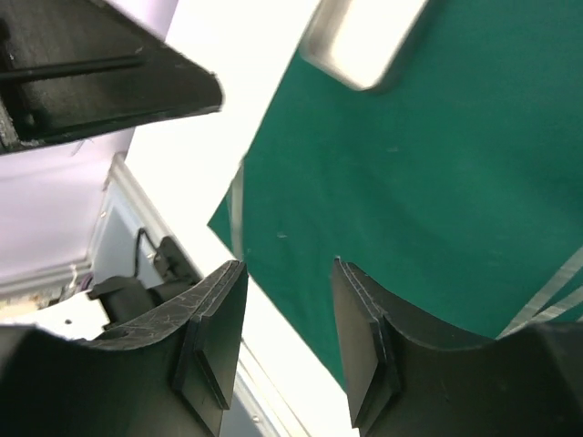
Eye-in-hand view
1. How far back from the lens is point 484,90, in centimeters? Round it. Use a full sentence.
Measured from the camera, point 484,90 is 27 cm away.
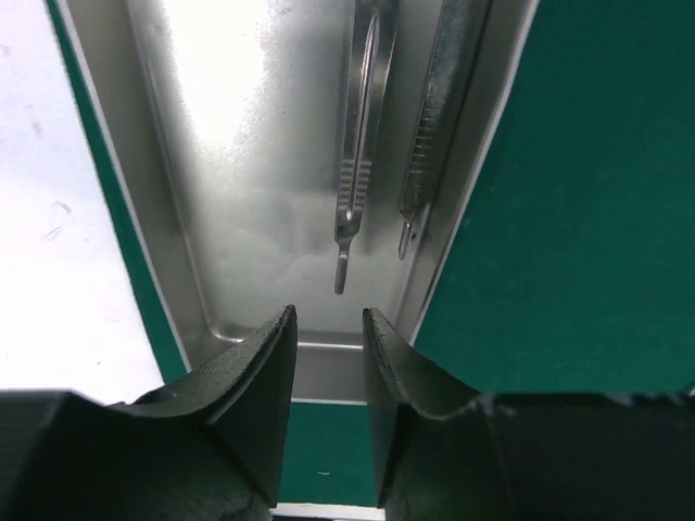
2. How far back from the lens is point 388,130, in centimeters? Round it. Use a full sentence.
Measured from the camera, point 388,130 is 13 cm away.
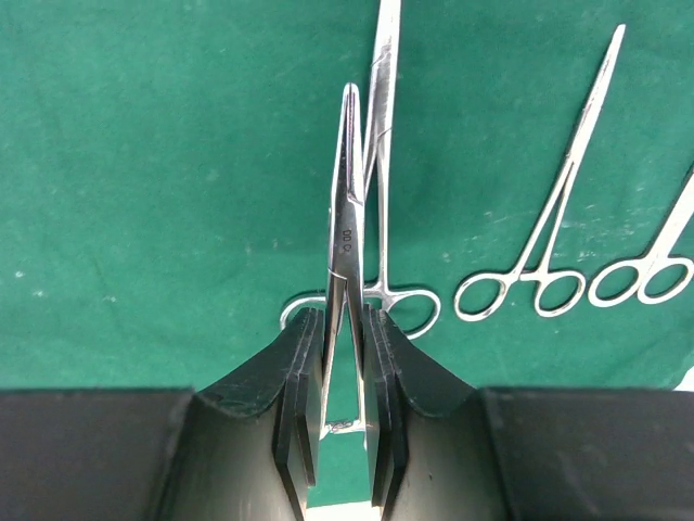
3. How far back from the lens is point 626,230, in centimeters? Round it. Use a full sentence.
Measured from the camera, point 626,230 is 18 cm away.
